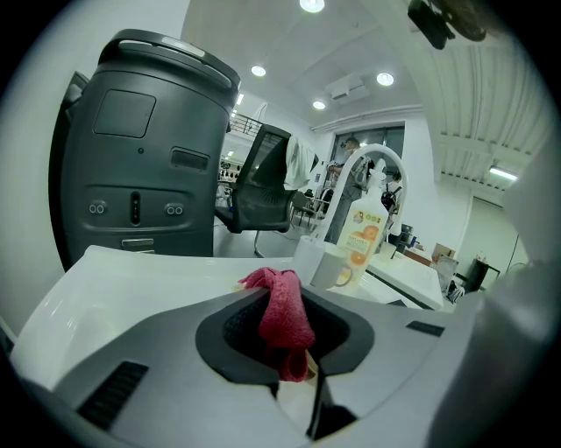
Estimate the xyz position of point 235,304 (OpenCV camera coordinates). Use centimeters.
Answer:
(-2.8, 5.0, 7.3)

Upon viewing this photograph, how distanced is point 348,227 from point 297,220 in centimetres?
322.4

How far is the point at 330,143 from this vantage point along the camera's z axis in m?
5.488

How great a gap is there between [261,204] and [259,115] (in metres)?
5.798

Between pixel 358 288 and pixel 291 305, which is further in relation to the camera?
pixel 358 288

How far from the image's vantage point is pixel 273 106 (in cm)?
458.6

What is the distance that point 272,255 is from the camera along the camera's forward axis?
4.895 ft

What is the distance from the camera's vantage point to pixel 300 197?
3135mm

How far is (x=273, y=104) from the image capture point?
457.6 cm

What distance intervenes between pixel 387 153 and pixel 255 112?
6317mm

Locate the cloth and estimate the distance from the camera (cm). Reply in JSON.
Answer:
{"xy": [286, 311], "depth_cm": 7.8}

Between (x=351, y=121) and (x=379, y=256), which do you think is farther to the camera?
(x=351, y=121)

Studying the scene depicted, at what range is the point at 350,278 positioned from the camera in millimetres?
314

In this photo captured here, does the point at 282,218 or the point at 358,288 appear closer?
the point at 358,288

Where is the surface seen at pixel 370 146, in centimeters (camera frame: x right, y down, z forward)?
(18.2, -15.6, 21.6)

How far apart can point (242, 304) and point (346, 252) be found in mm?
316

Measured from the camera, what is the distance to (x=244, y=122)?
4.458 metres

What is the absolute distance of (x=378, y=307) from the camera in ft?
0.202
